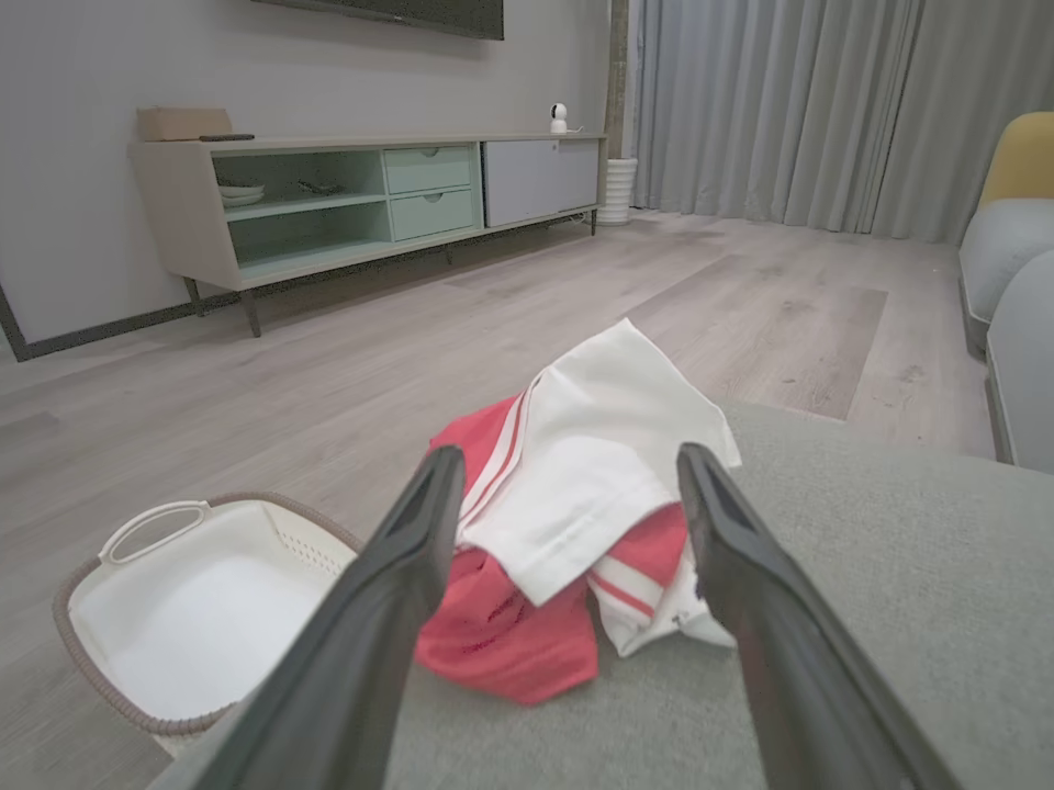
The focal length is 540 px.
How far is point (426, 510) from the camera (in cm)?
8.5
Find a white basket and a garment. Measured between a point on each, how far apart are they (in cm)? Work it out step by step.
White basket: pixel (183, 612), depth ≈ 57.0 cm
Garment: pixel (573, 528), depth ≈ 21.4 cm
Gap across the image ≈ 45.1 cm
Depth gap = 57.0 - 21.4 = 35.6 cm
Total distance = √(gap across the image² + depth gap²) = √(45.1² + 35.6²) = 57.5 cm
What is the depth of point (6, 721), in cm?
53.5
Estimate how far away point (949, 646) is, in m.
0.210
